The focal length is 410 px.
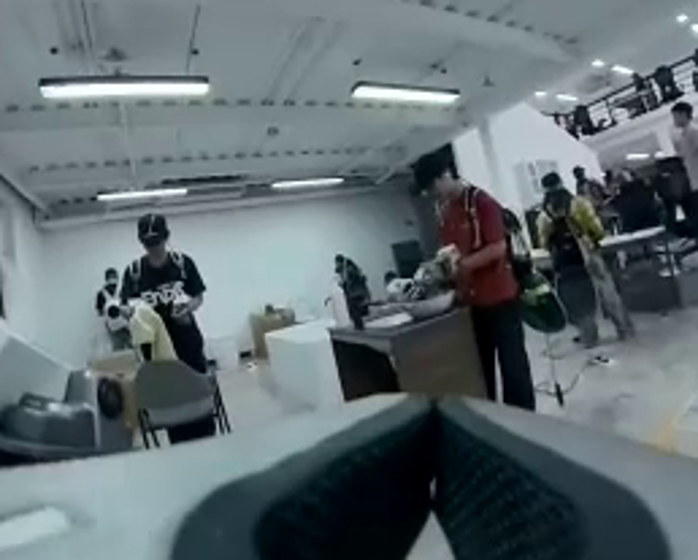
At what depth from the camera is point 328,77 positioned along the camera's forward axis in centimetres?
357.7

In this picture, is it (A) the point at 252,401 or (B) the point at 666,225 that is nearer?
(B) the point at 666,225

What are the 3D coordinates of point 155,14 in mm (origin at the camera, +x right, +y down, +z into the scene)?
(-1355, -1651, 2272)

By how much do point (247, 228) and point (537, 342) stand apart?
157.42 inches

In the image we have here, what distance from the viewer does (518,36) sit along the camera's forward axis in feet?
9.821

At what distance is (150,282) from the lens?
7.943 feet

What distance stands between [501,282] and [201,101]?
10.861 feet

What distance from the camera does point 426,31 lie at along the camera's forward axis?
104.12 inches

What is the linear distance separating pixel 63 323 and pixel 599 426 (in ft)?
20.607

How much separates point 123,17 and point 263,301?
157.74 inches

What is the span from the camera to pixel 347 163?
17.486 ft

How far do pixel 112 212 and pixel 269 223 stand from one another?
2234mm

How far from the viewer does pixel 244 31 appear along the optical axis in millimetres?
2645

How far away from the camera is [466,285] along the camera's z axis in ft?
6.631

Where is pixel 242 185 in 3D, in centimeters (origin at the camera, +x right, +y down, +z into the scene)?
(-150.4, -126.5, 557.2)

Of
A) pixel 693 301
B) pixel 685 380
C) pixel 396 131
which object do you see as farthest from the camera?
pixel 396 131

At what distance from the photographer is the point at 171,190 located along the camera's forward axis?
5292 mm

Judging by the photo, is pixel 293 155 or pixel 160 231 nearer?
pixel 160 231

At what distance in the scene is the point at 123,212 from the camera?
18.179 ft

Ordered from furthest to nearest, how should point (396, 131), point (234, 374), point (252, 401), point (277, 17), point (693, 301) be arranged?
point (234, 374) → point (396, 131) → point (252, 401) → point (693, 301) → point (277, 17)

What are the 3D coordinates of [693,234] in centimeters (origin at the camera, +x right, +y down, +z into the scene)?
(326.4, -30.6, 302.3)

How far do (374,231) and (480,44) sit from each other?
295.4 centimetres

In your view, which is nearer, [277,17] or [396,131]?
[277,17]
